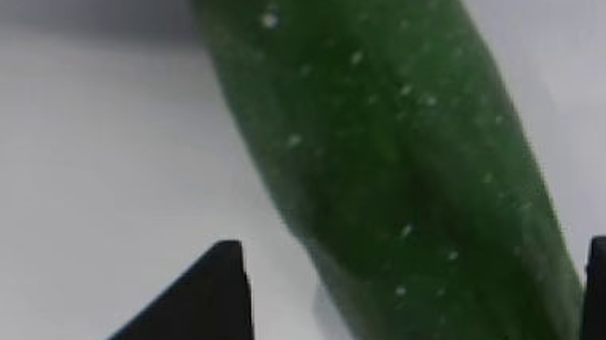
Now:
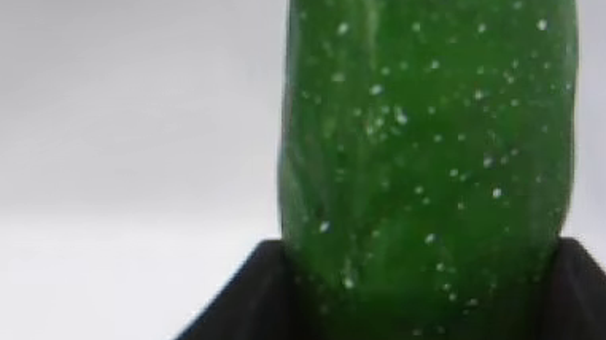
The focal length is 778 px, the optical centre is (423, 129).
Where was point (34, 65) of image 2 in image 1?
out of view
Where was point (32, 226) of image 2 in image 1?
out of view
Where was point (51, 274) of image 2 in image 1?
out of view
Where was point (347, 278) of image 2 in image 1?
moved
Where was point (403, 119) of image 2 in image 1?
moved
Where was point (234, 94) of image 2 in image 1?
out of view
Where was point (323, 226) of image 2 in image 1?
moved
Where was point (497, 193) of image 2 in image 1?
moved
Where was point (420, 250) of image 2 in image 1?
moved
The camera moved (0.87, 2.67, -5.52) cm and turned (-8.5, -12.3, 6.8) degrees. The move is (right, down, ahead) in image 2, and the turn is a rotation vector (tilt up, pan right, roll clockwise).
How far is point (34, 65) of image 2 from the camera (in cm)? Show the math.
In image 1: out of view, so can't triangulate
Estimated depth: about 20.1 cm
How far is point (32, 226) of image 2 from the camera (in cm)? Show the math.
In image 1: out of view, so can't triangulate
Estimated depth: about 20.8 cm
